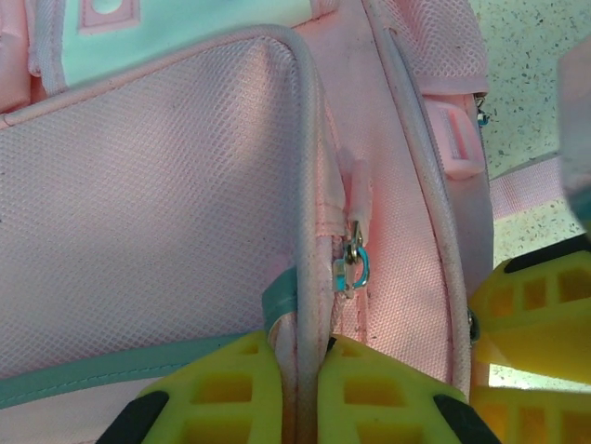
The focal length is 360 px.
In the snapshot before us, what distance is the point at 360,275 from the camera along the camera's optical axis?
0.103 metres

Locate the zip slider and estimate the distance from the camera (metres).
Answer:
(354, 263), 0.100 metres

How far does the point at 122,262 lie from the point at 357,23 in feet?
0.403

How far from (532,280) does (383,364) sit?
0.069 metres

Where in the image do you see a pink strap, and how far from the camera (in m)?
[524, 189], 0.230 m

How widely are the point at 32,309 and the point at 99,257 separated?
30mm

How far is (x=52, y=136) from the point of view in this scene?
0.131 m

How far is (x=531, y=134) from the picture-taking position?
0.238 m

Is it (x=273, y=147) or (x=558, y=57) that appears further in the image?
(x=558, y=57)

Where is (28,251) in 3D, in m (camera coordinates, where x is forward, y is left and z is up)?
(0.126, 0.094, -0.010)

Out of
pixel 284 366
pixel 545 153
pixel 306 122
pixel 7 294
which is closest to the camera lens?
pixel 284 366

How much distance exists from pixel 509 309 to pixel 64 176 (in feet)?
0.516

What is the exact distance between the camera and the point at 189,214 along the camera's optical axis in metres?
0.116

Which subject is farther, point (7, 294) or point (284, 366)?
point (7, 294)

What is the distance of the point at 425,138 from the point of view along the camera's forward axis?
0.402 ft

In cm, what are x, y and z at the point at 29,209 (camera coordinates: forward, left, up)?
(12.7, 9.5, 0.4)

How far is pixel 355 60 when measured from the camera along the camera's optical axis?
0.136 meters

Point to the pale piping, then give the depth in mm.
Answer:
(308, 166), 94 mm

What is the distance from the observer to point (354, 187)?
11.5 cm

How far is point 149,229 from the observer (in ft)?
0.392
